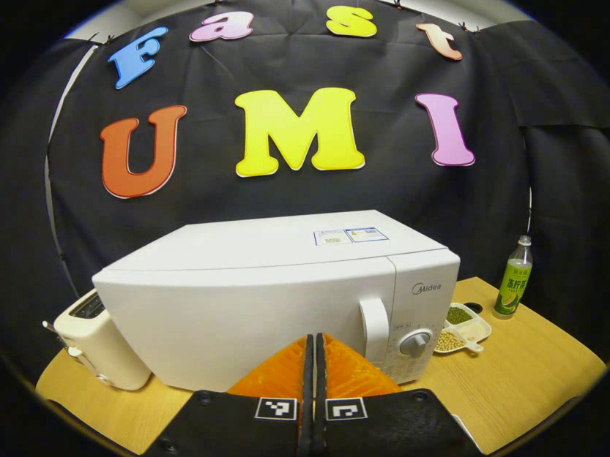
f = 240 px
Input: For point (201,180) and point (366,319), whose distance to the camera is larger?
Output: The farther one is point (201,180).
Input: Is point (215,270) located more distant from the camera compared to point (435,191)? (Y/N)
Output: N
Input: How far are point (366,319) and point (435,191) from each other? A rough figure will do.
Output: Close to 59 cm.
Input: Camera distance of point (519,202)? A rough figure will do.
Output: I'd estimate 56 cm.
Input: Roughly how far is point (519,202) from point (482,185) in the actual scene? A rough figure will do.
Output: About 20 cm apart.
